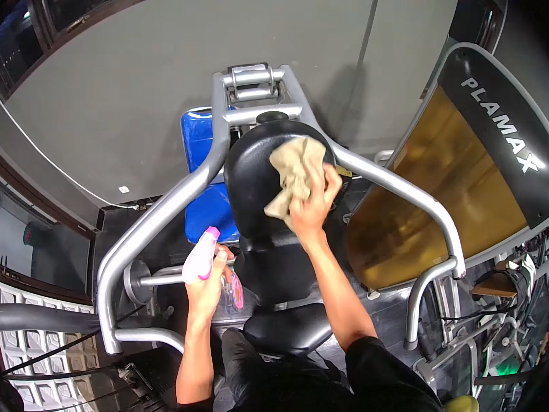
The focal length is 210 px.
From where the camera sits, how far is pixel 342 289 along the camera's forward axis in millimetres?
354

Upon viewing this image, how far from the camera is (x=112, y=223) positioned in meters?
1.480

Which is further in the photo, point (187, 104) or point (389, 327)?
point (389, 327)

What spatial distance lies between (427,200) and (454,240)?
0.525ft

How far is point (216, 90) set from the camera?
58.9 cm

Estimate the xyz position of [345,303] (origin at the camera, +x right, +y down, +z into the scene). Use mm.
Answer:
(135, 180, 349)

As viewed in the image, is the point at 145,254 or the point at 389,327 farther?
the point at 145,254

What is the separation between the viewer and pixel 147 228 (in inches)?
16.69

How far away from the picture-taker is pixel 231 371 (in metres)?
0.539

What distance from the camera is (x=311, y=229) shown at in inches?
14.68

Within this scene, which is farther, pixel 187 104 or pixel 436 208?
pixel 187 104

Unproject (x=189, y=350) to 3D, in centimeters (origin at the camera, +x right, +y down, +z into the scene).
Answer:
(-13.6, 23.8, 26.5)

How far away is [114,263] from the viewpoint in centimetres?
38.1

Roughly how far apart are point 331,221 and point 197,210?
961mm

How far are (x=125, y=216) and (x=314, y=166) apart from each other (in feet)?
5.952

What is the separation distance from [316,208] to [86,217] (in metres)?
2.183

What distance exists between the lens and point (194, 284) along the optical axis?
10.80 inches

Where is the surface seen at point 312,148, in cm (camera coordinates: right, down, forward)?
(6.1, -9.0, 32.2)

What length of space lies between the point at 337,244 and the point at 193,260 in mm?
1373

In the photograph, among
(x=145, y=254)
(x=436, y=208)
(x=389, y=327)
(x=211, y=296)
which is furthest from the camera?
(x=145, y=254)

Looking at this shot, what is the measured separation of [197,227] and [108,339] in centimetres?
86.9

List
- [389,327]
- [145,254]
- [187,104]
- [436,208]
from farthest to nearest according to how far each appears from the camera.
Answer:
[145,254], [389,327], [187,104], [436,208]

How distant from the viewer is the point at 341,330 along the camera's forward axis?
0.338 m
